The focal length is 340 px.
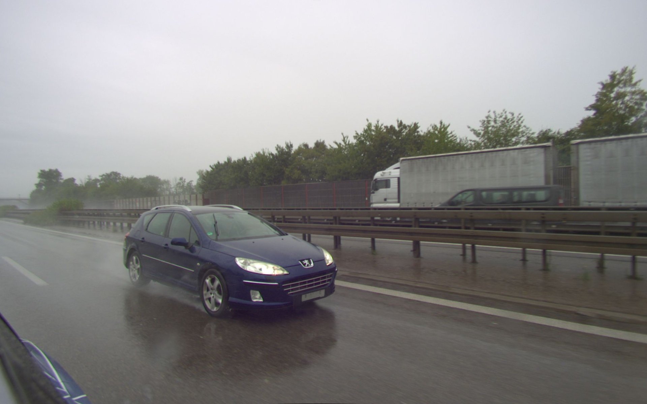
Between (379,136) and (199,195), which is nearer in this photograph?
(379,136)

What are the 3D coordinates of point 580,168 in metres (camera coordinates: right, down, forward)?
(11.77, -1.43, 15.13)

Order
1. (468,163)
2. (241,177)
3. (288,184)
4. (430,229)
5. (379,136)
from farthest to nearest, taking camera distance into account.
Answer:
(241,177)
(288,184)
(379,136)
(468,163)
(430,229)

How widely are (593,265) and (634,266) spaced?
1.84ft

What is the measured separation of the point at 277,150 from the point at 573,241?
39134 millimetres

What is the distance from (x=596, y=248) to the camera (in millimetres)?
5837

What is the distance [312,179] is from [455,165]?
23.7 m

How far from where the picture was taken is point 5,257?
34.3 feet

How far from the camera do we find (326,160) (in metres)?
37.5

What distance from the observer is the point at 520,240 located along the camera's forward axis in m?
6.62

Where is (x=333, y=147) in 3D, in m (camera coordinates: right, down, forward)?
(1.70, -5.68, 36.97)

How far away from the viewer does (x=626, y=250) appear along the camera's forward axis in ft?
18.3

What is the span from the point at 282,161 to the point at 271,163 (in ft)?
6.74

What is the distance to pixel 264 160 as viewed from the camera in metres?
46.2

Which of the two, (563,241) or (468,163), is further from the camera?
(468,163)

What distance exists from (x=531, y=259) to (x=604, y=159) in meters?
11.4

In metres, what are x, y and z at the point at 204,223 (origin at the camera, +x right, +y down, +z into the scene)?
(-2.53, 0.49, 7.46)

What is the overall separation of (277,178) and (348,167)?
1216 cm

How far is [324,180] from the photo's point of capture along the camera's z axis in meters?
41.0

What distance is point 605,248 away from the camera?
5784 millimetres

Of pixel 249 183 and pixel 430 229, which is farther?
pixel 249 183

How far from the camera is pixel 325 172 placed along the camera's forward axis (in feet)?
119

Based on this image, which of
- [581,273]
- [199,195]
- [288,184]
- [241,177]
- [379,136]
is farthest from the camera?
[199,195]
